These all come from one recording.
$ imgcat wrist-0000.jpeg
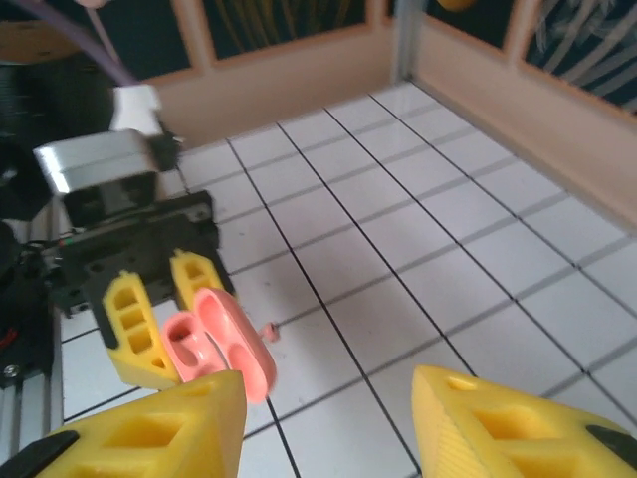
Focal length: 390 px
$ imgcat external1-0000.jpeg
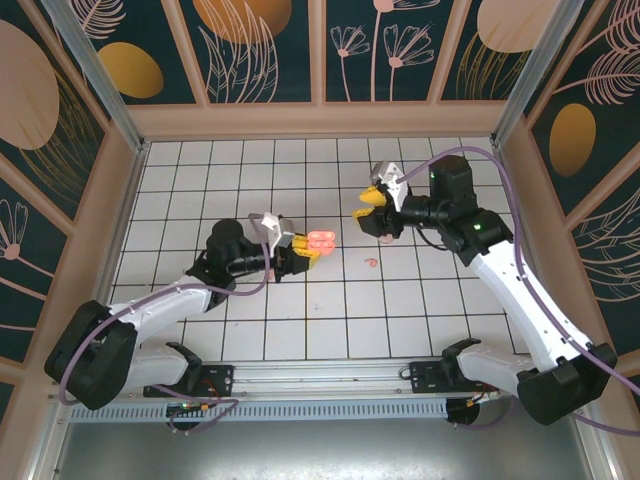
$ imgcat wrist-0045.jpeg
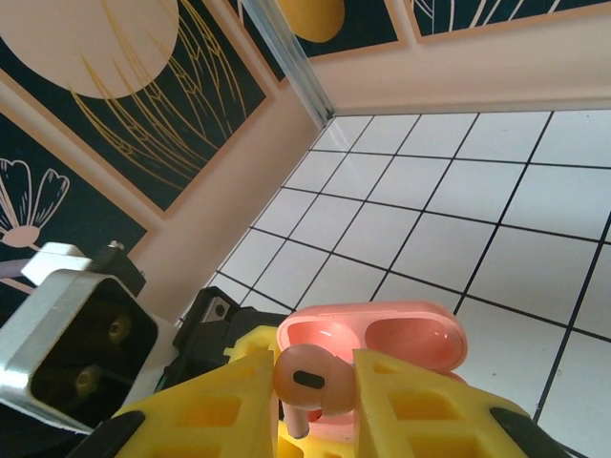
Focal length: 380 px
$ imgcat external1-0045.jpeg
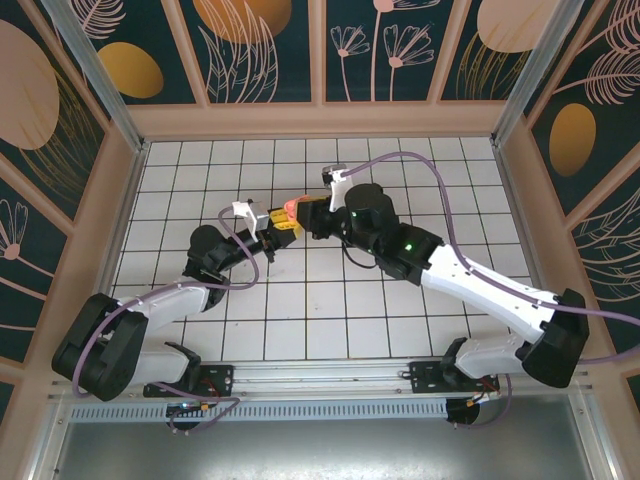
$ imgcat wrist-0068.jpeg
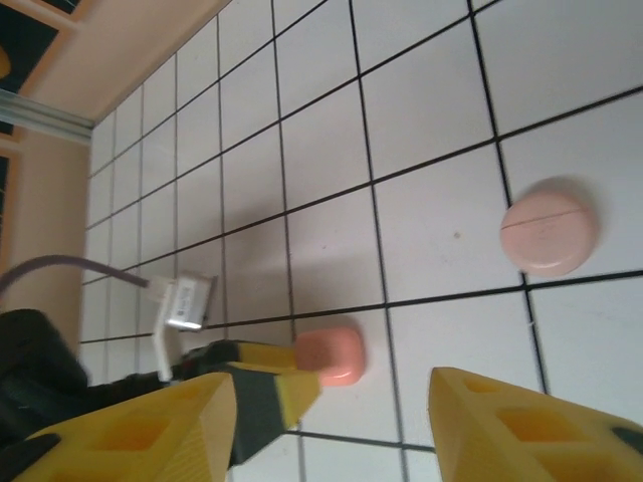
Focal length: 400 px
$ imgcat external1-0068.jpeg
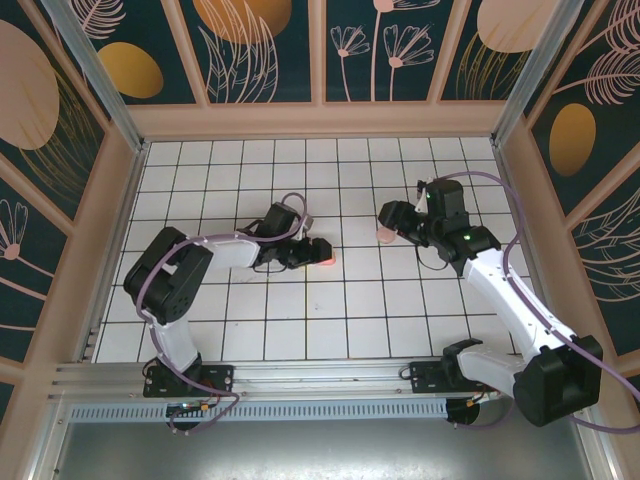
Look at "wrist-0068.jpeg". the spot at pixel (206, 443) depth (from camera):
7.4cm
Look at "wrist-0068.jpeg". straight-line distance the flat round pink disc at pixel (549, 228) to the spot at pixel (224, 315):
32.5cm
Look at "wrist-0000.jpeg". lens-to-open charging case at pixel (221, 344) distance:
18.8cm
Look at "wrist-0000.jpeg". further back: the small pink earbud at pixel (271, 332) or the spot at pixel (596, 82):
the spot at pixel (596, 82)
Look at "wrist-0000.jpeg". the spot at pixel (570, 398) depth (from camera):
38.1cm
